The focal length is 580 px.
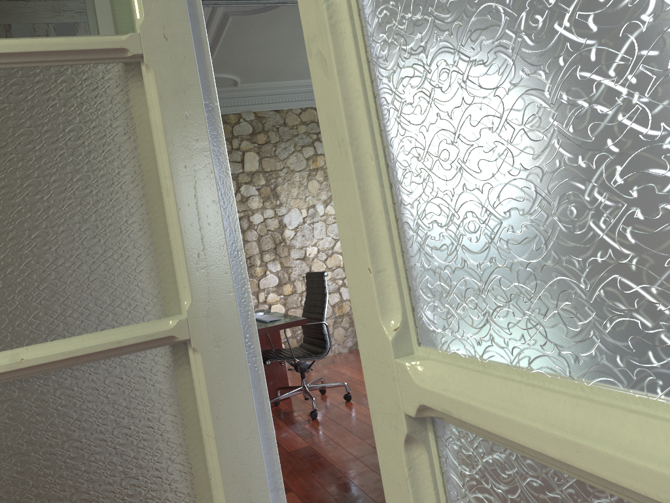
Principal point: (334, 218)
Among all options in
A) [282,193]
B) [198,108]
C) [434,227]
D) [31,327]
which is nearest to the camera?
[434,227]

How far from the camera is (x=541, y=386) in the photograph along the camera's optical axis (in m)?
0.24

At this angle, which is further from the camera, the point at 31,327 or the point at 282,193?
the point at 282,193

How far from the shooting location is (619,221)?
192 mm

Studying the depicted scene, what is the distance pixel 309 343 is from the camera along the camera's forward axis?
467 cm

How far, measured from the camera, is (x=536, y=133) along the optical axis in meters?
0.22

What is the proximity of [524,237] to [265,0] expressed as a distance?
357 centimetres

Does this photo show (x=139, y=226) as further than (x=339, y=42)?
Yes

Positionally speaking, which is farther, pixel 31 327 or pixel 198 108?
pixel 198 108

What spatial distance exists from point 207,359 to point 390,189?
1.99 ft

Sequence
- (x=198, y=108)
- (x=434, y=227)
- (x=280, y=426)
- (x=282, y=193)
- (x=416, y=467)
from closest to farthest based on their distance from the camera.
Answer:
(x=434, y=227) < (x=416, y=467) < (x=198, y=108) < (x=280, y=426) < (x=282, y=193)

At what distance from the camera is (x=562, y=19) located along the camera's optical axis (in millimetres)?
202

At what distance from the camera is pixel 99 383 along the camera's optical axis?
2.70 ft

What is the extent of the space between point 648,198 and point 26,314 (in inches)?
32.3

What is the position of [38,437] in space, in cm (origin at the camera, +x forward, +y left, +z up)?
(79, 40, -30)

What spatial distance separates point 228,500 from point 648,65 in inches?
33.8

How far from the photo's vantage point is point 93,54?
853mm

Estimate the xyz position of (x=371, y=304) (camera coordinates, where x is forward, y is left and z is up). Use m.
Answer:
(0.36, -0.02, -0.05)

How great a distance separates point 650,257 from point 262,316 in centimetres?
456

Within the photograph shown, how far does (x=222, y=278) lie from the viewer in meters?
0.88

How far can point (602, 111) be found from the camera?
7.5 inches

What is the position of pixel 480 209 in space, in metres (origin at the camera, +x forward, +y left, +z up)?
(0.26, -0.07, 0.00)

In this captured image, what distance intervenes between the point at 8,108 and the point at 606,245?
2.76 feet
